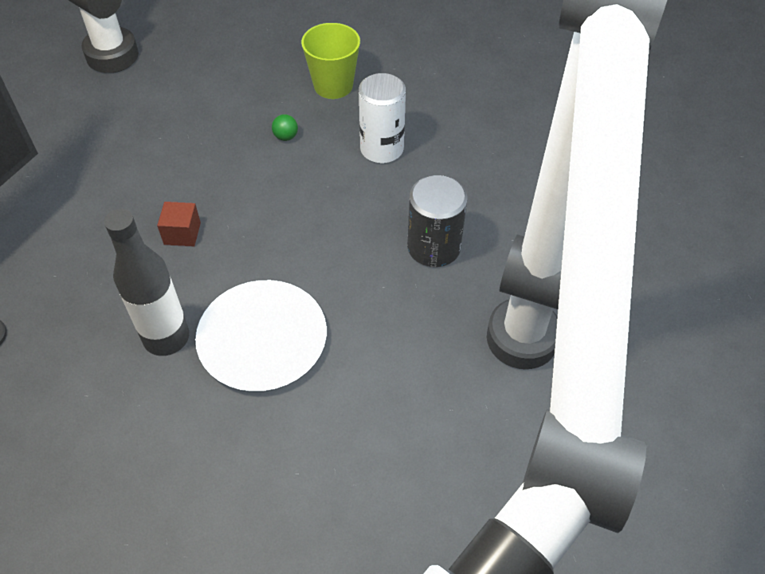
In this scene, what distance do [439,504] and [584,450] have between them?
366mm

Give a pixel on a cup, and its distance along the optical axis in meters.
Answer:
(331, 45), 1.292 meters

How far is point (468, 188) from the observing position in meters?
1.185

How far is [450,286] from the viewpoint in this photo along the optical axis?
1.083 meters

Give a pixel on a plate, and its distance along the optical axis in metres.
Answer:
(260, 335), 1.033 metres

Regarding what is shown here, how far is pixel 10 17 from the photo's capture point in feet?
4.636

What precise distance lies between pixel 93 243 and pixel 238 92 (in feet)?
1.165

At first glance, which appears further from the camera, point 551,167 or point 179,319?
point 179,319

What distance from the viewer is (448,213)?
3.325ft

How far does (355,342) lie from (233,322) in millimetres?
159

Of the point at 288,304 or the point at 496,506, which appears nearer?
the point at 496,506

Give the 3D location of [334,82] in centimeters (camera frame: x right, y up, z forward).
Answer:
(-7.5, 31.9, 126.1)

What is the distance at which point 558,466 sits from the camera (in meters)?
0.574

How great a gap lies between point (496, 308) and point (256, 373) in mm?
311

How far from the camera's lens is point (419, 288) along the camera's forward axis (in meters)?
1.081

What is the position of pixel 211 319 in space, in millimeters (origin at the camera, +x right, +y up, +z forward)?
(-219, -41, 1035)

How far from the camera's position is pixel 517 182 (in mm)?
1193

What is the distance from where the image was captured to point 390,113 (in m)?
1.130

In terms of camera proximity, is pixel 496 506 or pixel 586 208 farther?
pixel 496 506
